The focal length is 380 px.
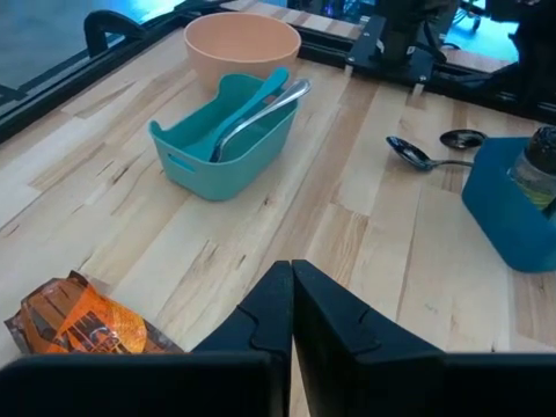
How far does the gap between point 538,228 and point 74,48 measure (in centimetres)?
275.9

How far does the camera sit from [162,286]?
0.308m

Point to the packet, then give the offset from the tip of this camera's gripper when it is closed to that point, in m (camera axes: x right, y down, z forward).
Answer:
(79,319), offset (-0.146, 0.058, 0.148)

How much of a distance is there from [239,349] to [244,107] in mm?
383

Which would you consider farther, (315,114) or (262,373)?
(315,114)

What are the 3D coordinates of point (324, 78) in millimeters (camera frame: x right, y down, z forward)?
(70, -198, 576)

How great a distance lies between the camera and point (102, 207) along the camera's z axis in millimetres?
358

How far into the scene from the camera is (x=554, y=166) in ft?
1.065

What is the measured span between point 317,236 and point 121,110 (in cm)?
30.1

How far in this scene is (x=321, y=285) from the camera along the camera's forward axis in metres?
0.087

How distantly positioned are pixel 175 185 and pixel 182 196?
0.017 metres

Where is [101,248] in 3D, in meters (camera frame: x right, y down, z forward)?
(-0.158, 0.036, 0.327)

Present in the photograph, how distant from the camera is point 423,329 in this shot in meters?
0.308

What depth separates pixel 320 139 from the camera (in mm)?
470

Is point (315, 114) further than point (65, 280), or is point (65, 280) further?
point (315, 114)

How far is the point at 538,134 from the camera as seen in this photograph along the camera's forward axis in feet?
1.092

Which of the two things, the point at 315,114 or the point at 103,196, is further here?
the point at 315,114

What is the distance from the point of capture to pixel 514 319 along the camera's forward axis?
0.324 m
